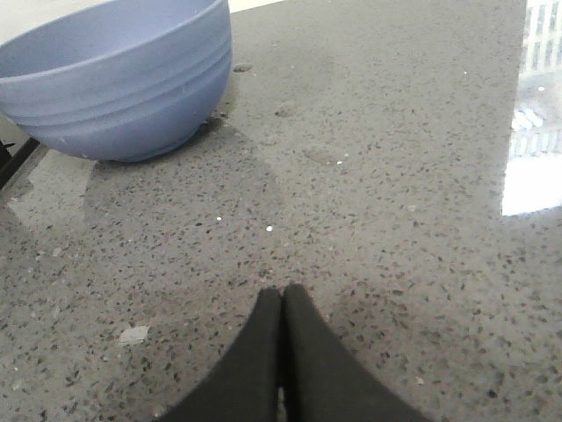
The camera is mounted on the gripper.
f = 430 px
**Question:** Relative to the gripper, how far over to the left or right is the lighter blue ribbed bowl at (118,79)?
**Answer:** 8 cm to the left.

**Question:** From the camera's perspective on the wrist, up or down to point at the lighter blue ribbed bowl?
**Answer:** Up.

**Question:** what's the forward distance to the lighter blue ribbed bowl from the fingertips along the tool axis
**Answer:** Approx. 11 cm.

